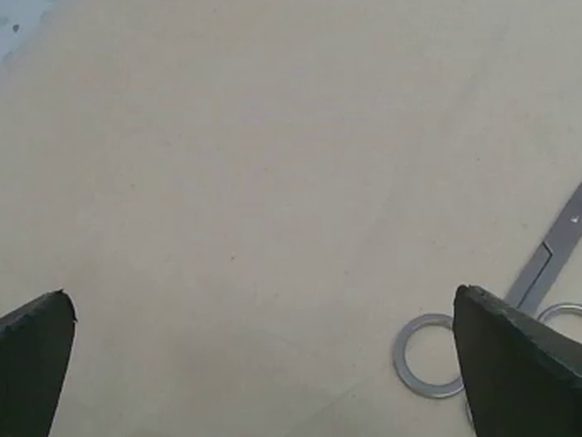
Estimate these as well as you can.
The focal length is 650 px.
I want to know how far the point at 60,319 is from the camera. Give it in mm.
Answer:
about 141 mm
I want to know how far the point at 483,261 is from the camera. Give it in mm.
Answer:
about 227 mm
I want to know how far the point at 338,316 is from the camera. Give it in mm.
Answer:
about 218 mm
